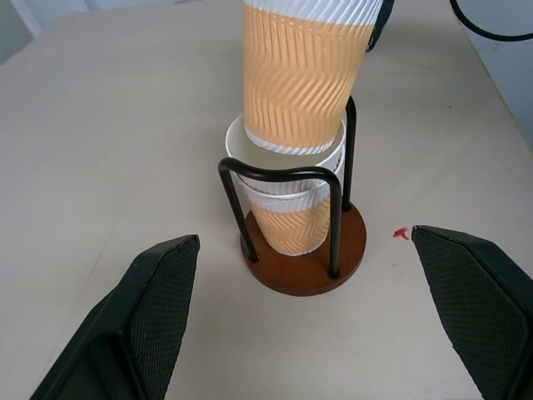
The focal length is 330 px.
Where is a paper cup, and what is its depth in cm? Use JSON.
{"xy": [304, 45], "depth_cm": 13.3}
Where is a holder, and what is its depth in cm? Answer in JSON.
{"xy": [302, 275], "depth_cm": 24.6}
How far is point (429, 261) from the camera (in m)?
0.095
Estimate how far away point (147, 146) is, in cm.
36.7
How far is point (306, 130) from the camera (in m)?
0.163
